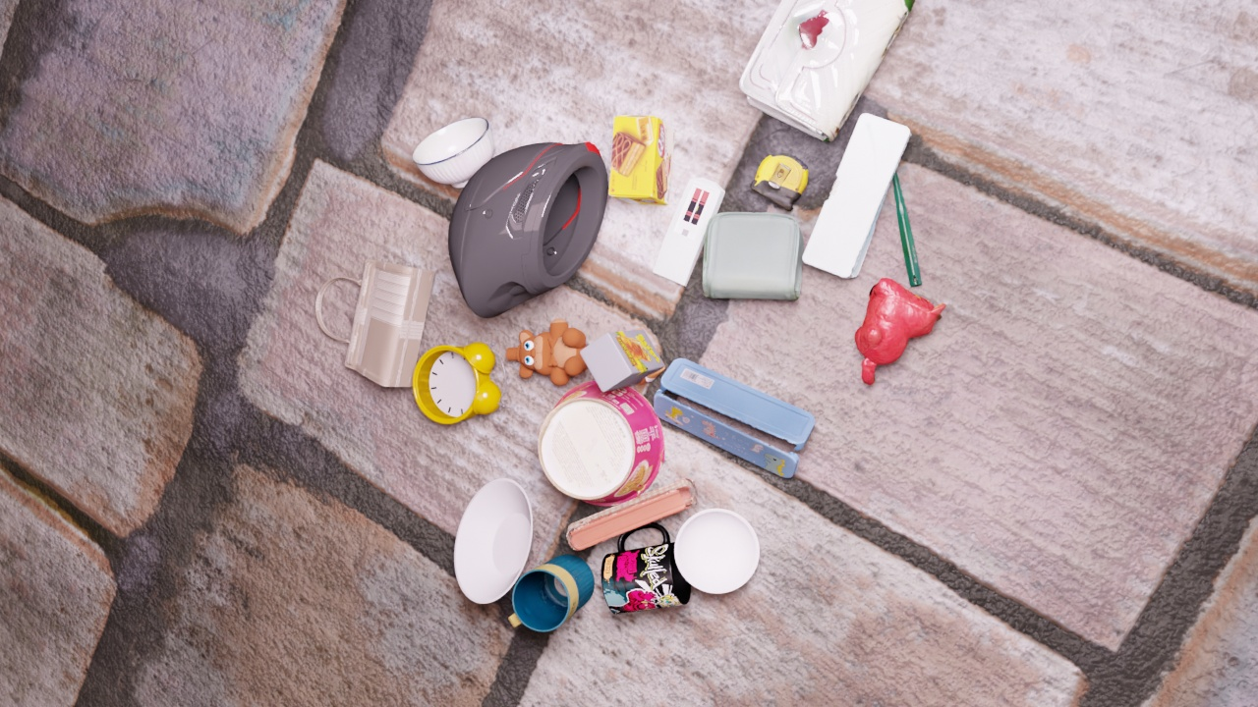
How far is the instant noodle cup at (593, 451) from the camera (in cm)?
122.8
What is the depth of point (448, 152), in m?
1.250
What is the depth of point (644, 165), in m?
1.167
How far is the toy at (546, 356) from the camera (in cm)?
125.8
